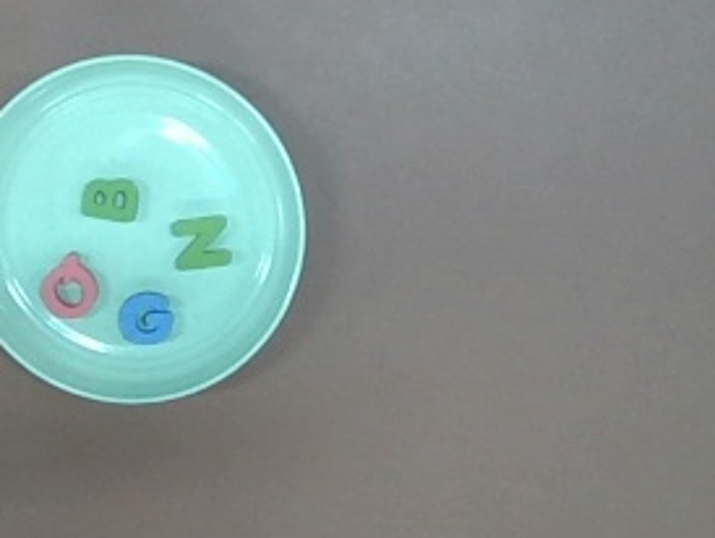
> Give the depth of the spot at pixel (434,471) relative to the camera. Measure in centimeters.
62.4
> From where this photo was taken, how far away is the spot at pixel (210,429)? Measure in centimeters.
60.6
> Say whether the spot at pixel (656,280) is located less than 36 centimetres from the camera that shot this.
No.
> From the camera, how far is the spot at pixel (705,238)? Measure in centimeters.
62.0
> Estimate how far from the lens the spot at pixel (533,100) is. Measure in centimeters.
59.9
